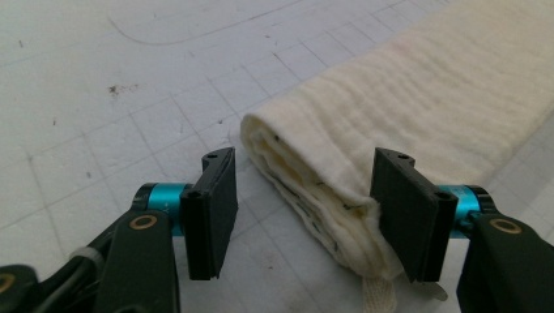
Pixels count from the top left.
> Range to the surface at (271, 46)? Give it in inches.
Approximately 6.2 in.
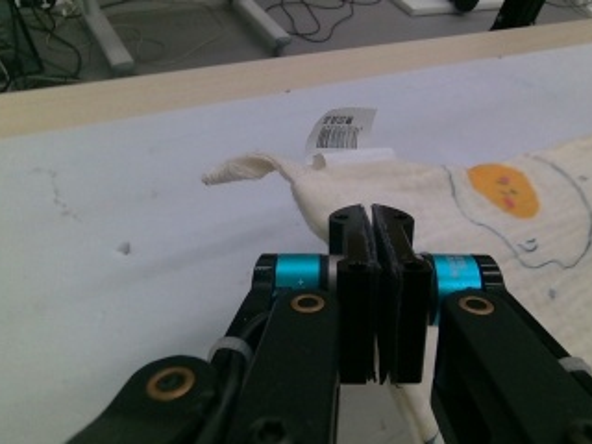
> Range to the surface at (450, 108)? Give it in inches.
Approximately 10.9 in.
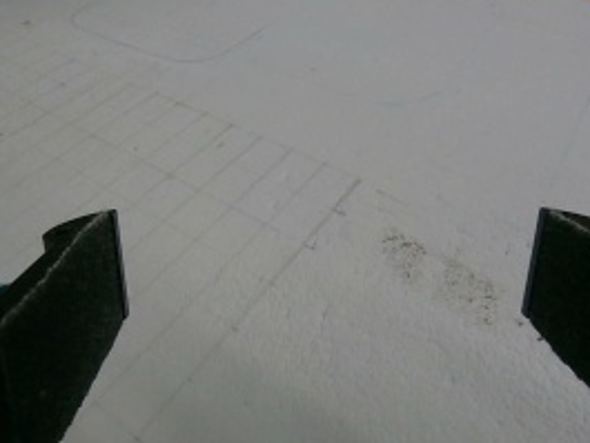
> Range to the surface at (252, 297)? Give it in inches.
Approximately 7.3 in.
